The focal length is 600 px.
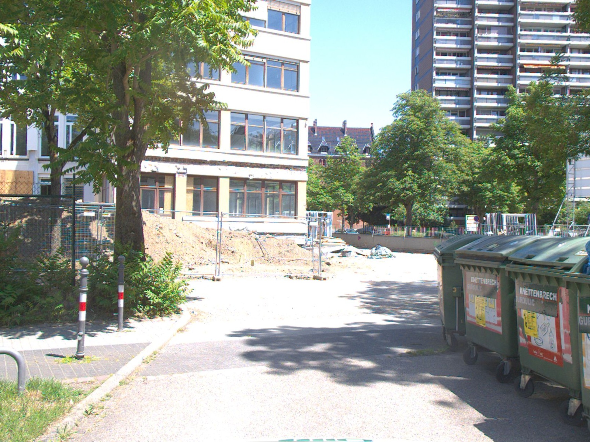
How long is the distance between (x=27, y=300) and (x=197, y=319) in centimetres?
267

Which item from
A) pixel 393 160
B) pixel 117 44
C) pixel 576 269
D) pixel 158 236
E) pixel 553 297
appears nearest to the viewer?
pixel 576 269

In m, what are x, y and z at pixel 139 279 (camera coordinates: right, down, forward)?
(-2.59, 0.93, 9.87)

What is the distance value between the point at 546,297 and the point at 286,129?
36.7 metres

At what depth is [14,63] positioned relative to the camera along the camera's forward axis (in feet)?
27.6

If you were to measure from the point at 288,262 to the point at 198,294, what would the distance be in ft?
41.7

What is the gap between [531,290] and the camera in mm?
5374

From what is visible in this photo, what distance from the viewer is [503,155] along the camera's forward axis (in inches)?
1561

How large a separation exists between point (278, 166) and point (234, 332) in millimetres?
32845

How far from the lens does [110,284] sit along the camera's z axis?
30.3 ft

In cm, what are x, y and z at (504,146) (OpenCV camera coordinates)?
(1423, -482, 4052)

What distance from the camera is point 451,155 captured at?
1986 inches

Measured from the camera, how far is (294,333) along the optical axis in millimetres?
8270

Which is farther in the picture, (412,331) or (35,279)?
(35,279)

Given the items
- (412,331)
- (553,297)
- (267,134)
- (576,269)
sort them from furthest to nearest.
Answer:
(267,134)
(412,331)
(553,297)
(576,269)

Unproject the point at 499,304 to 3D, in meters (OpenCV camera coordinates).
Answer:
(2.17, 0.85, 6.32)

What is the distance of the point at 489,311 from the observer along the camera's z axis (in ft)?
21.4

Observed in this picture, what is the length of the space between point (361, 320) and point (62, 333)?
4661 millimetres

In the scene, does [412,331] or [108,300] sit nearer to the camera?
[412,331]

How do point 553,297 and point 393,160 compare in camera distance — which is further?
point 393,160

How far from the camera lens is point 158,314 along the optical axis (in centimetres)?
938

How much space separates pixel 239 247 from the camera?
27831 millimetres

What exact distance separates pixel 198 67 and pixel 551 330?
16.5 ft
